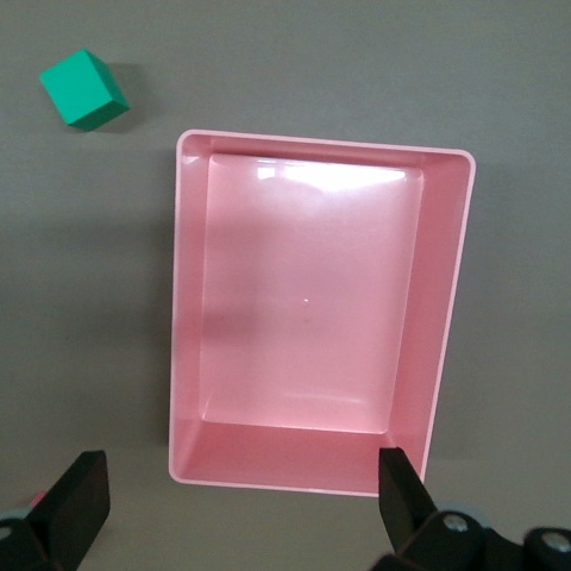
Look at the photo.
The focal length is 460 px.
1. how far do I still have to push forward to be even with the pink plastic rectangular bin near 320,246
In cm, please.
approx. 32.8 centimeters
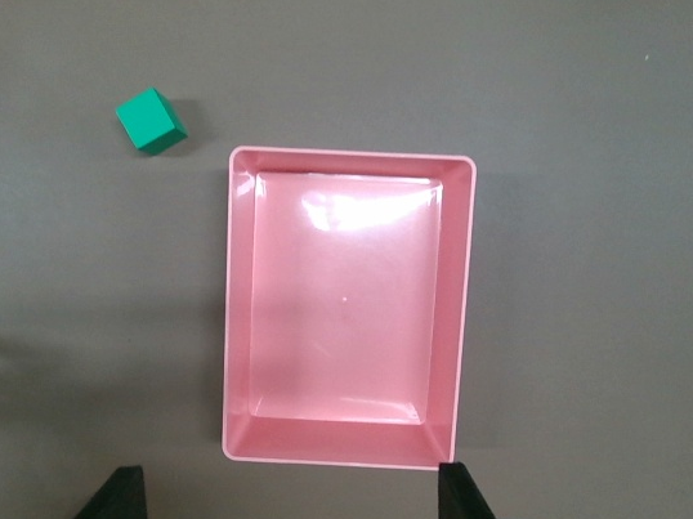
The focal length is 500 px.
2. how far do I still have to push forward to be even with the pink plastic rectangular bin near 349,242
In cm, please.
approx. 43.7 centimeters
